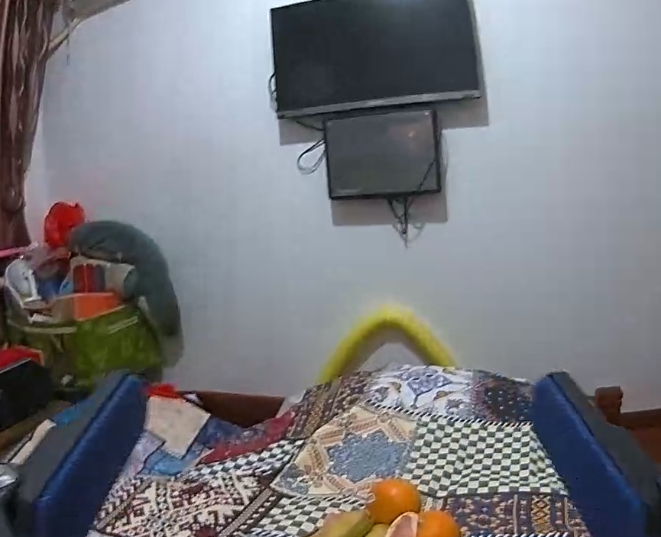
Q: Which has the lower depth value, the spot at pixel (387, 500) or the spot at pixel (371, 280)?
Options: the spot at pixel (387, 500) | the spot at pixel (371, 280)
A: the spot at pixel (387, 500)
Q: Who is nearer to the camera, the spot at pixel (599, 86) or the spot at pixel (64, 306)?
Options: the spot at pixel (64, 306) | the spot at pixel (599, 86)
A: the spot at pixel (599, 86)
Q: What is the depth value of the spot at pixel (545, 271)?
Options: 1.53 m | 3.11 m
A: 1.53 m
